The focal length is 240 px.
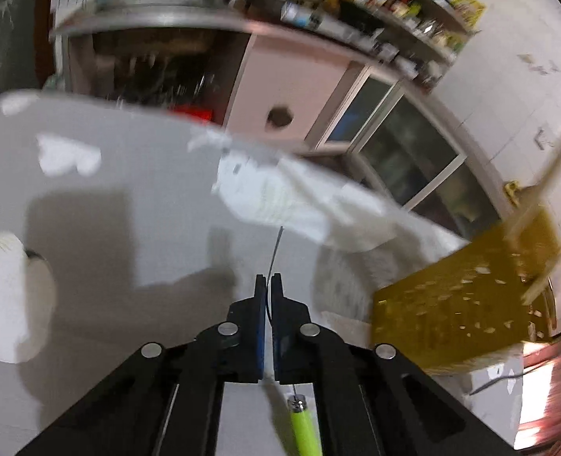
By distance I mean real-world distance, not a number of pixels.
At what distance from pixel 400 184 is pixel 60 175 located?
1.475 meters

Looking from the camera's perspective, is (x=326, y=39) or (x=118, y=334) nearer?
(x=118, y=334)

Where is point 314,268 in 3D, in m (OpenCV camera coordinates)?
(0.026, 0.031, 0.185)

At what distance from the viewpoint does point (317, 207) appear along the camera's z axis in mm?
213

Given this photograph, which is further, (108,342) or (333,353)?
(108,342)

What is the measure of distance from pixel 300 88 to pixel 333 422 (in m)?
1.132

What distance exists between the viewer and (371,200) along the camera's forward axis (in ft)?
0.834

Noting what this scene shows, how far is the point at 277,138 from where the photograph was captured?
123.1 centimetres

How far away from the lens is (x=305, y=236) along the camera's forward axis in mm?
195

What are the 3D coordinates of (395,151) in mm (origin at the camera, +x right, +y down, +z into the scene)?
(679, -444, 1270)

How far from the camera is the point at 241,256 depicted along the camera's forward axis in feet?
0.546

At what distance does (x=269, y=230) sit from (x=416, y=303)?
4.84 inches

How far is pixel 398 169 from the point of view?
1286 millimetres

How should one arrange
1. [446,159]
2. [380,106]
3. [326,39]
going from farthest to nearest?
[380,106] → [446,159] → [326,39]

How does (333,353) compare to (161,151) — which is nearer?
(333,353)

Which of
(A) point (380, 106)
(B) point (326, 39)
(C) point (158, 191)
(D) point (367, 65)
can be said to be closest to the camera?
(C) point (158, 191)

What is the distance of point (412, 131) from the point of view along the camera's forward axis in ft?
3.730

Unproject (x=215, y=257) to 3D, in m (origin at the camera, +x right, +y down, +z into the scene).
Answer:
(-0.043, 0.020, 0.159)

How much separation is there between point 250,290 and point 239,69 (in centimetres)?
80.6

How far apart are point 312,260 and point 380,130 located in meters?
1.394

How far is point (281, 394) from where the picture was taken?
130mm

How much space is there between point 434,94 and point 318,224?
1.822 metres

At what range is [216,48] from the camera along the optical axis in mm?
715
